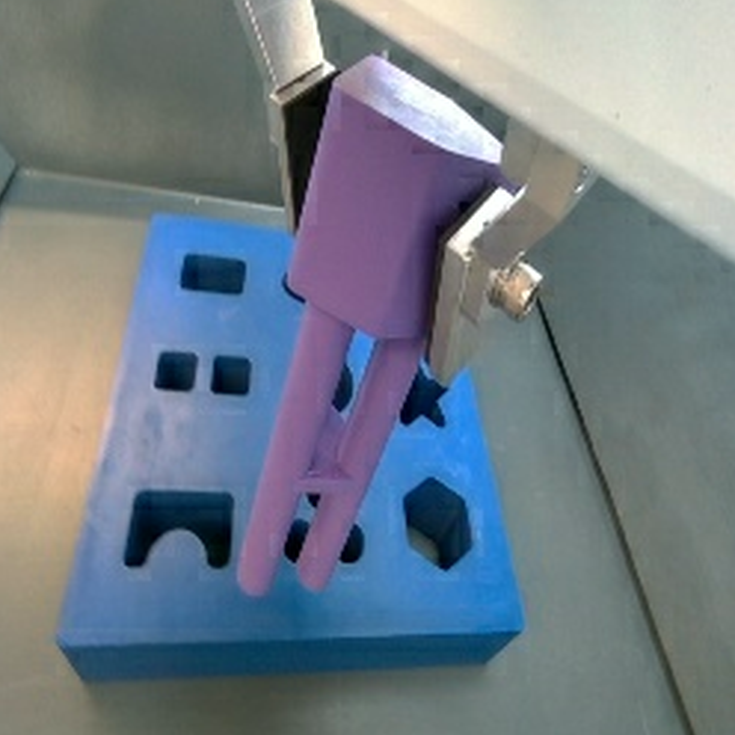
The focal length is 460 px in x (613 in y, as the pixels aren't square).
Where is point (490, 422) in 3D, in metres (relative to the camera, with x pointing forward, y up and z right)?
(0.381, -0.034, 0.100)

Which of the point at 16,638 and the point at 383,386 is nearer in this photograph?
the point at 383,386

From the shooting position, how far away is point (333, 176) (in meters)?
0.112

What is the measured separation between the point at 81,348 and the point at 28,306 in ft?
0.168

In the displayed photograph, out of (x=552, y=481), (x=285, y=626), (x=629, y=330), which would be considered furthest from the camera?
(x=629, y=330)

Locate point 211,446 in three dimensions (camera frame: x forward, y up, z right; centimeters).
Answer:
(25.8, -3.3, -8.8)

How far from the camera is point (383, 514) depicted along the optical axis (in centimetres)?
26.2

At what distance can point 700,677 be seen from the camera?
0.294 m

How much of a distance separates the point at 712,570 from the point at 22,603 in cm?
42.0

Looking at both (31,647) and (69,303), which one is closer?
(31,647)

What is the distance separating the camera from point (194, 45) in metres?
0.377

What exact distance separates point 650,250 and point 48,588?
1.604 feet

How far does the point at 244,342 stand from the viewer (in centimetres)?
29.9

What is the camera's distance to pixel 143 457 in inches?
9.67

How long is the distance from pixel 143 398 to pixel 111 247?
0.551ft

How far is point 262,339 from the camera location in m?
0.304

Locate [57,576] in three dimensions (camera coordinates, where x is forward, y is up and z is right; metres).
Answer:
(0.252, -0.088, -0.174)

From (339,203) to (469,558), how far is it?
0.641 ft

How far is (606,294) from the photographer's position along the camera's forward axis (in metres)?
0.426

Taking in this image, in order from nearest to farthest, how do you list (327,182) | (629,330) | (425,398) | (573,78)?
(573,78), (327,182), (425,398), (629,330)

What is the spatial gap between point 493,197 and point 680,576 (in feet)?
1.005

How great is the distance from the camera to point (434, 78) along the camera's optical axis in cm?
42.2

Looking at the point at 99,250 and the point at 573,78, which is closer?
the point at 573,78
